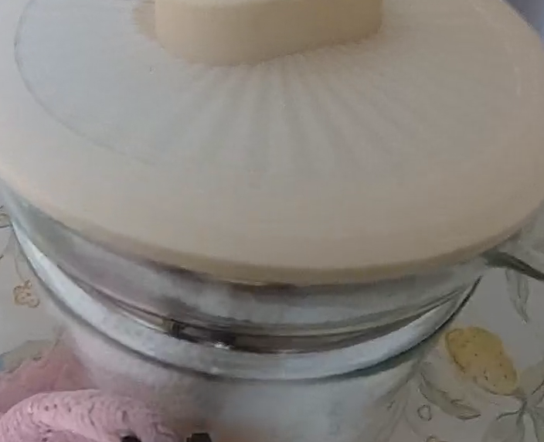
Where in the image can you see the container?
(246,317)

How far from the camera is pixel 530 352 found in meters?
0.28

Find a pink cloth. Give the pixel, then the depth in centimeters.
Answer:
[45, 433], 12.9 centimeters

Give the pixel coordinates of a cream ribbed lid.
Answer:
(262,108)

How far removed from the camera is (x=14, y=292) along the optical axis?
257 millimetres

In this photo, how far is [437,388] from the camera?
261 millimetres

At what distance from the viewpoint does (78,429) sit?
0.13 meters

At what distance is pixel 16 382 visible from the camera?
223 millimetres

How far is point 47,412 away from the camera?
0.431 ft
